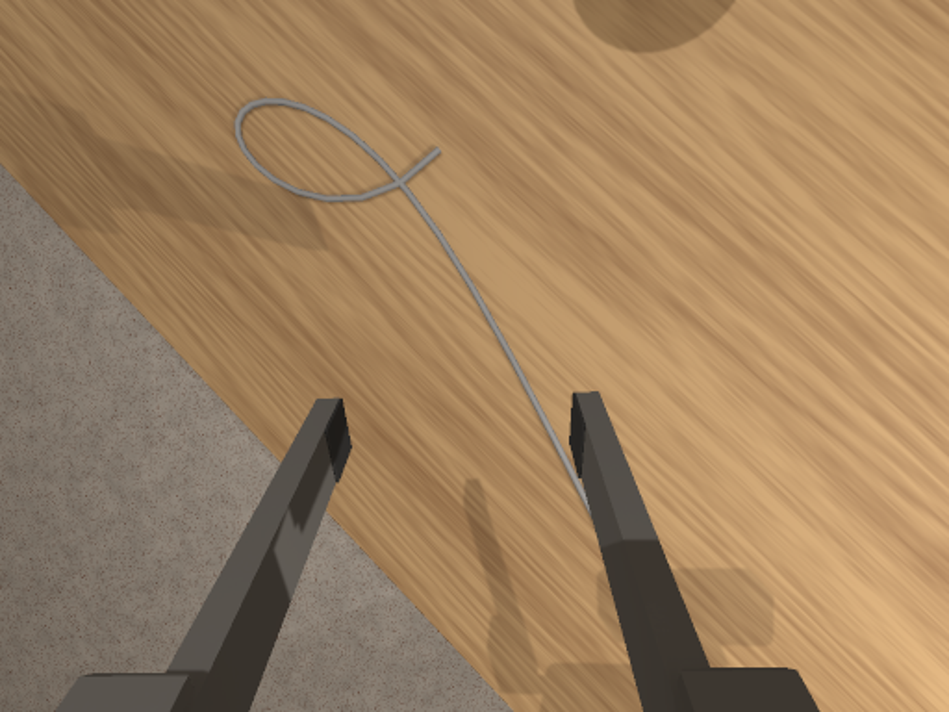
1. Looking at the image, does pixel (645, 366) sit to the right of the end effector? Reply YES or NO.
YES
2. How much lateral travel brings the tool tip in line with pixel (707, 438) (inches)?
5.0 right
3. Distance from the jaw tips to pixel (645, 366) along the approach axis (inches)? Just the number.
3.9
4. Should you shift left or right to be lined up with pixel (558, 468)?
right
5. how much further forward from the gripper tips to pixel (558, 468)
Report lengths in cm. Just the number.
8.9
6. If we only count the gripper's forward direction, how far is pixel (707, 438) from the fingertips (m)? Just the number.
0.080
